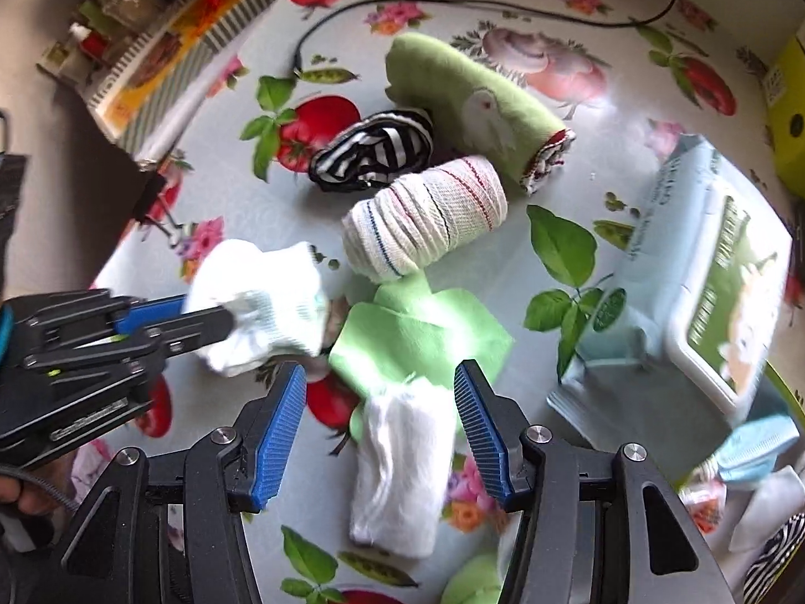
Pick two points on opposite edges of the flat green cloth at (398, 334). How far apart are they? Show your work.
True size: about 8.8 cm
Opposite edges: (336, 341), (500, 323)
Apparent size = sqrt((500 - 336)^2 + (341 - 323)^2) = 165 px
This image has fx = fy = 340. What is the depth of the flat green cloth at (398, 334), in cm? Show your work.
Distance from the camera = focal length * true size / apparent size = 340 * 8.8 / 165 = 18.1 cm
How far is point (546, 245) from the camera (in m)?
0.171
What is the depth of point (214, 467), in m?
0.062
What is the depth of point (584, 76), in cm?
18.0
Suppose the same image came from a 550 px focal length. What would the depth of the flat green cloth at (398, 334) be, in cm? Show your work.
Distance from the camera = focal length * true size / apparent size = 550 * 8.8 / 165 = 29.3 cm
